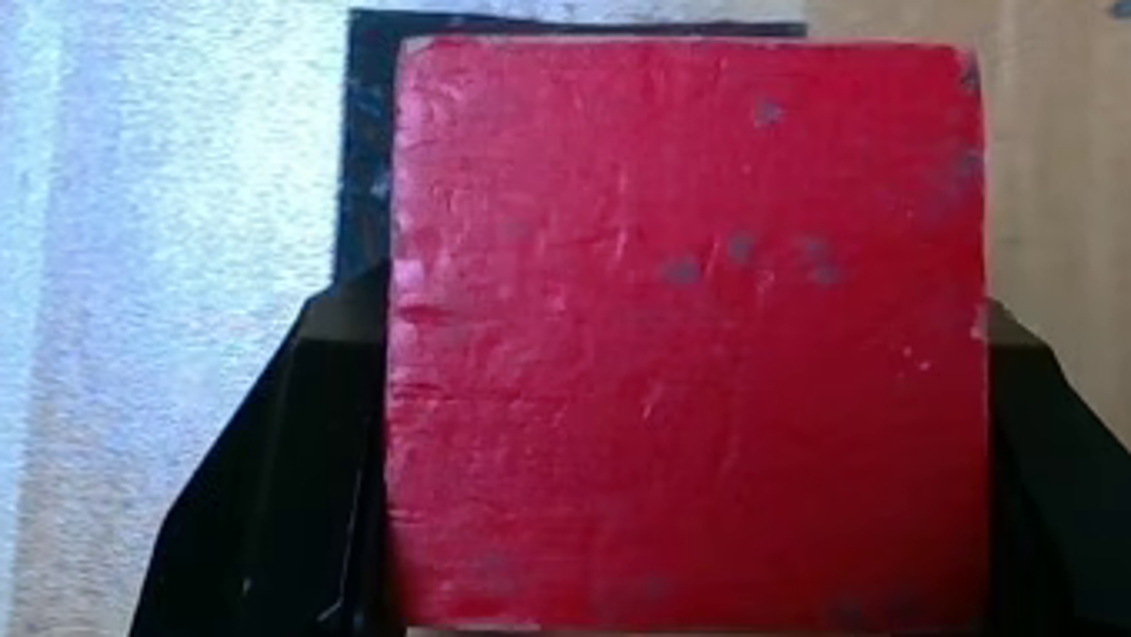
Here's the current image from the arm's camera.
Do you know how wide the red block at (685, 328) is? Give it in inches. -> 1.6 in
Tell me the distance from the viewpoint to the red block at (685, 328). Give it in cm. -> 8.9 cm
